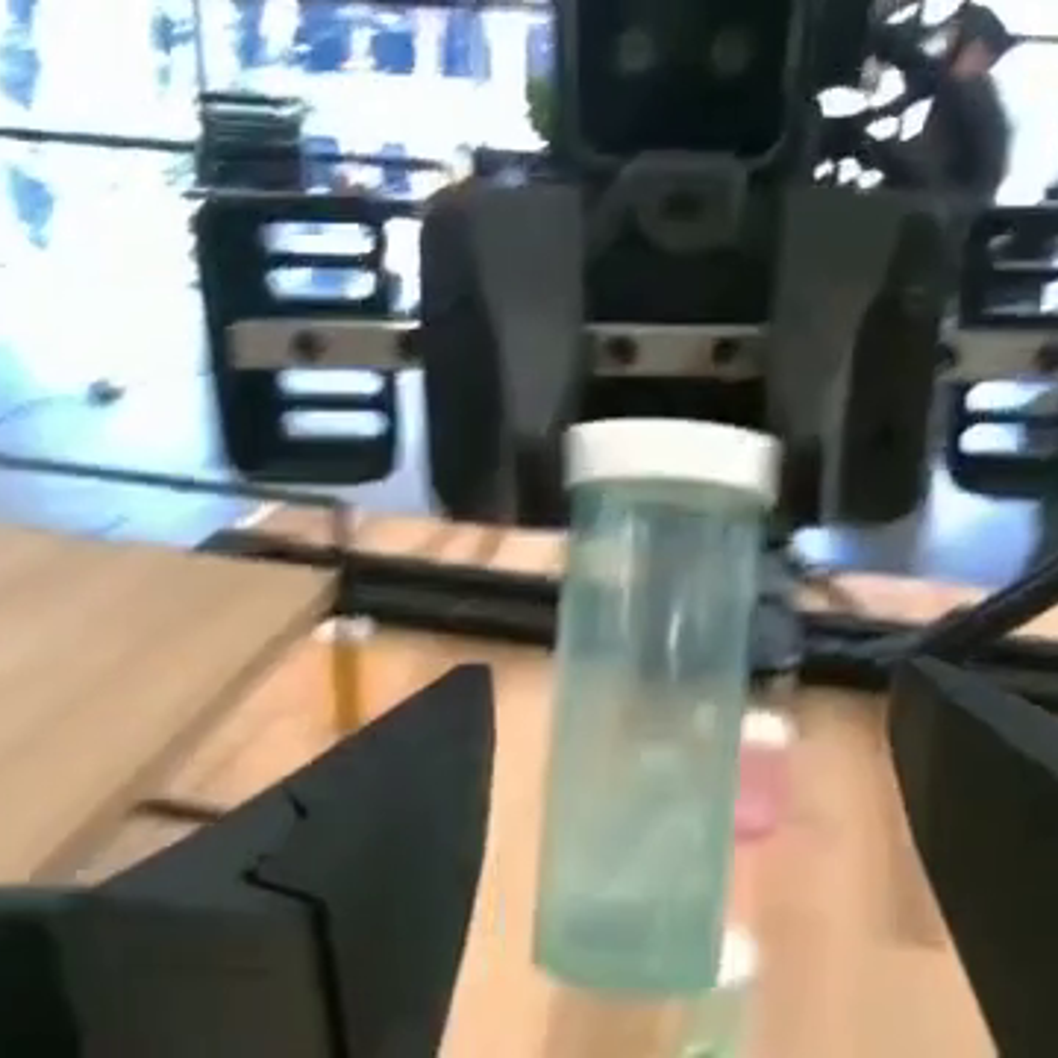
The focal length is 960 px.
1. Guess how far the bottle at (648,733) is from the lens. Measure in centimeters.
10.7
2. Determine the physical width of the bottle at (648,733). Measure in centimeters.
2.1
